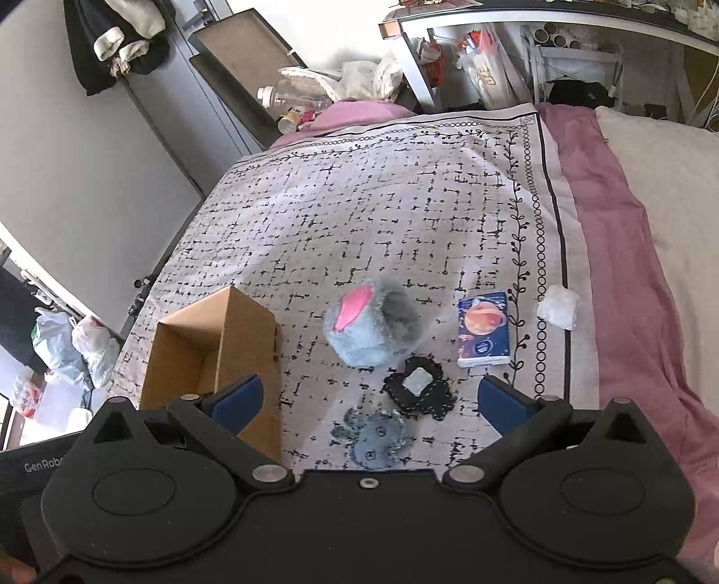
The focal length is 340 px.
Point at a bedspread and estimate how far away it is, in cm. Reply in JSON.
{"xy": [450, 205], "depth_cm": 44.5}
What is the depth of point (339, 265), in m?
0.441
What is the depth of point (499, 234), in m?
0.387
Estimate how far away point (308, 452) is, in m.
0.308
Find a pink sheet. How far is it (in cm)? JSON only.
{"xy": [637, 327], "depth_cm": 24.8}
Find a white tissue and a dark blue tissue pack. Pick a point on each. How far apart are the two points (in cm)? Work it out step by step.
White tissue: pixel (557, 309), depth ≈ 28.9 cm
Dark blue tissue pack: pixel (483, 343), depth ≈ 30.0 cm
Gap in the image plane ≈ 8.3 cm
Depth gap = 30.0 - 28.9 = 1.1 cm
Distance = sqrt(gap in the image plane^2 + depth gap^2) = sqrt(8.3^2 + 1.1^2) = 8.4 cm
